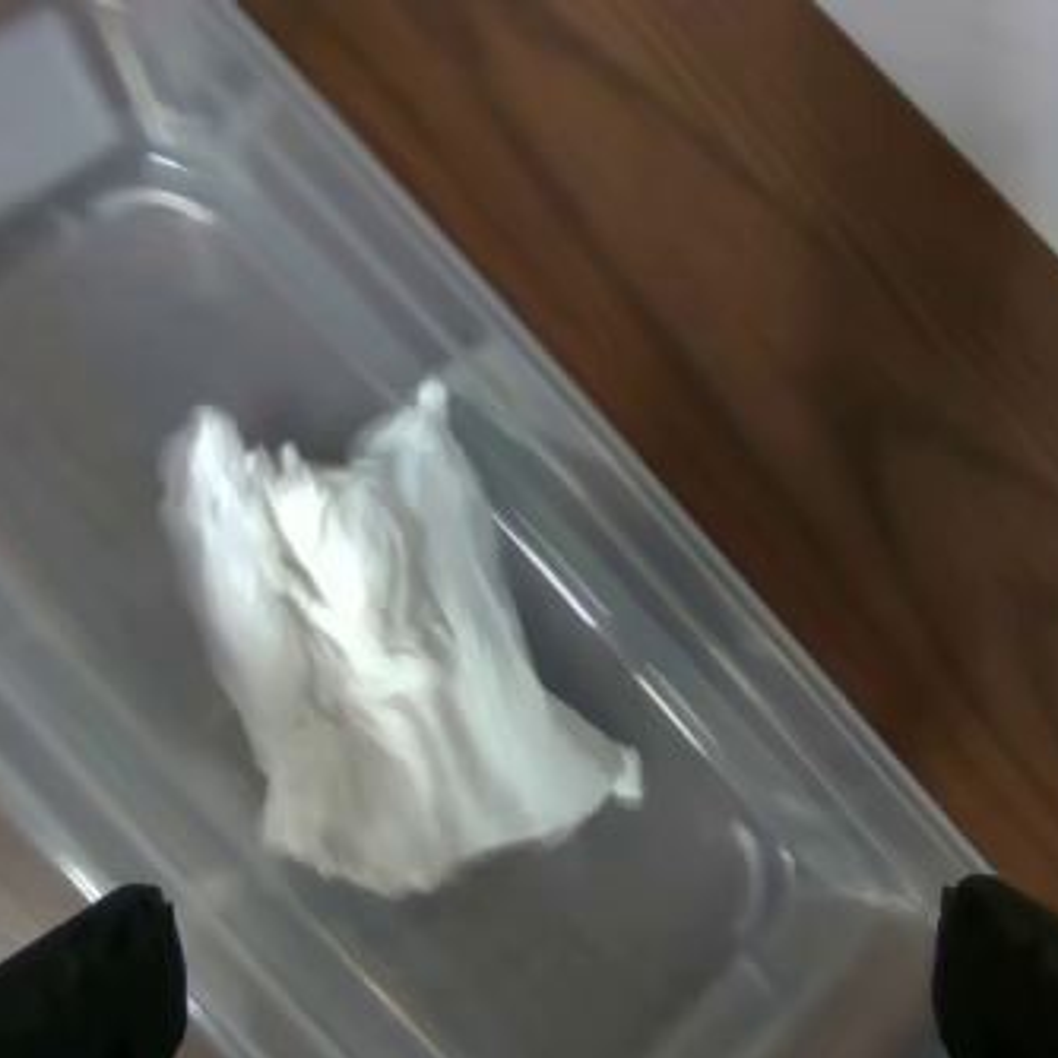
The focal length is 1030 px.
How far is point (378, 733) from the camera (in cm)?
27.3
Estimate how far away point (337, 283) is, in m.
0.317
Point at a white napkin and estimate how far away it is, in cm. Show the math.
Position in the image: (432, 764)
Edges: (316, 466), (473, 857)
Apparent size = sqrt((473 - 316)**2 + (857 - 466)**2) = 421 px
Real size ~ 11.3 cm
Depth = focal length * real size / apparent size = 1030 * 11.3 / 421 = 27.6 cm
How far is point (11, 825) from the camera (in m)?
0.278
